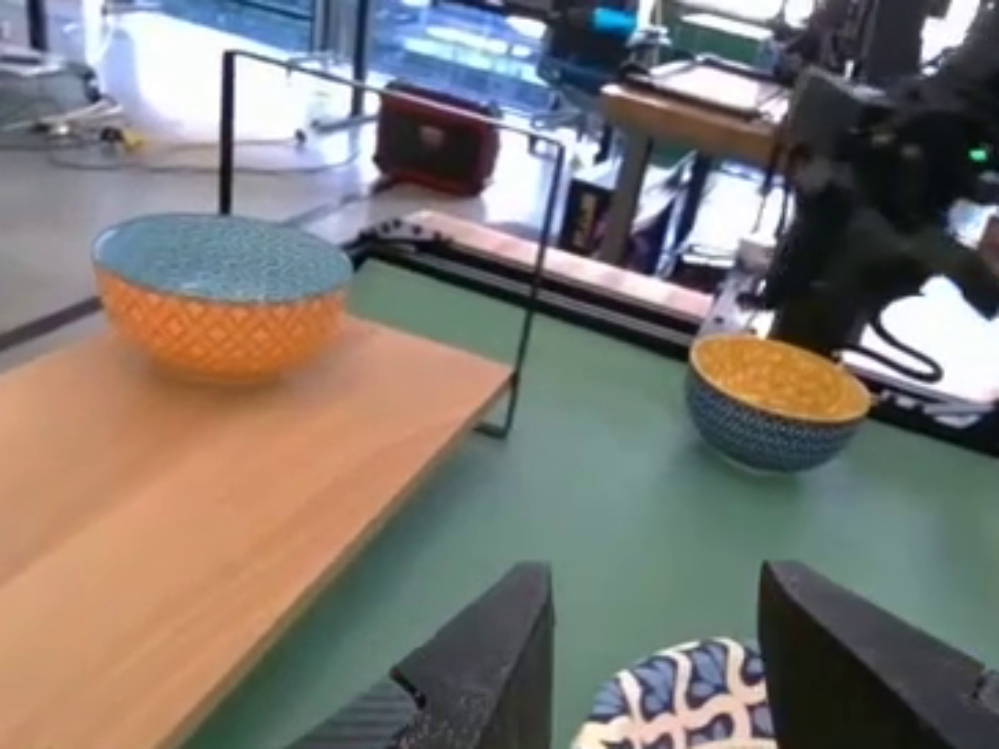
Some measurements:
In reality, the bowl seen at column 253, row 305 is 10.9 cm wide.
